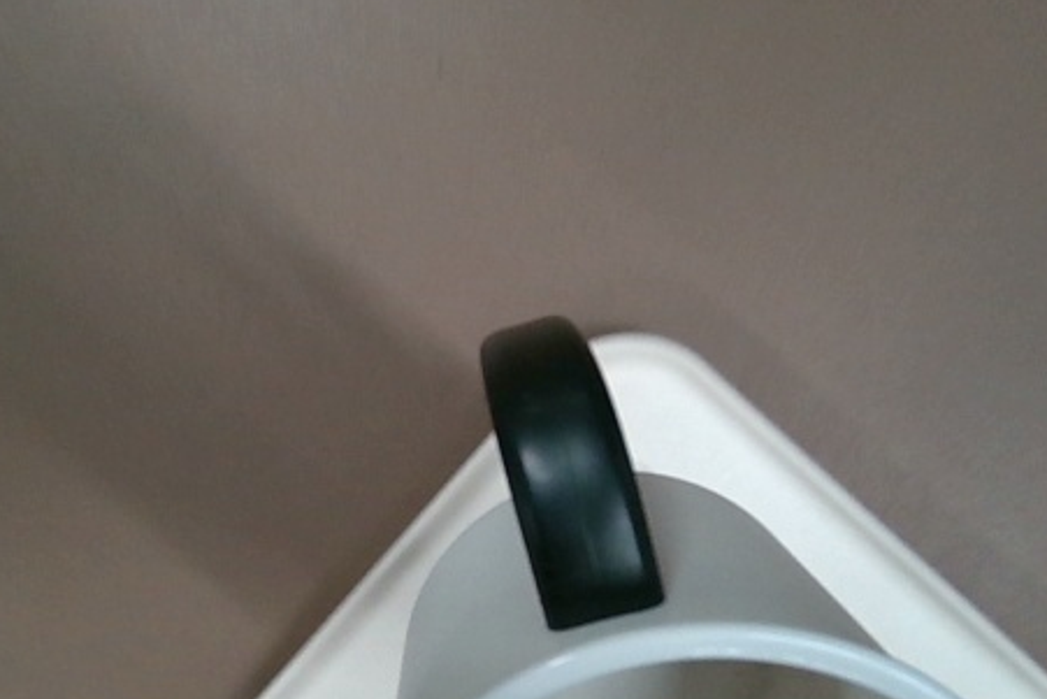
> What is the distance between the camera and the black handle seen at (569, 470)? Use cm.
It's about 11.2 cm away.
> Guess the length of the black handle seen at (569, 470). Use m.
It's about 0.041 m long.
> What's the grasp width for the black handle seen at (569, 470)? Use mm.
Around 15 mm, I'd say.
